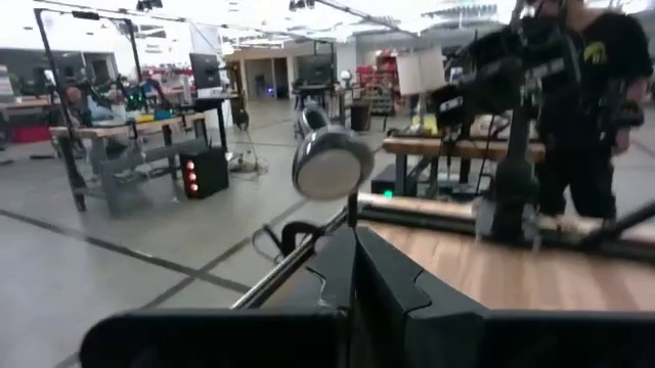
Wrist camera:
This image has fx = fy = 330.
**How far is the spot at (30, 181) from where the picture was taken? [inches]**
About 171.1 in.

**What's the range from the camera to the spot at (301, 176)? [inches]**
About 19.0 in.

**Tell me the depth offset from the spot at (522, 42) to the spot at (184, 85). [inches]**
About 157.5 in.

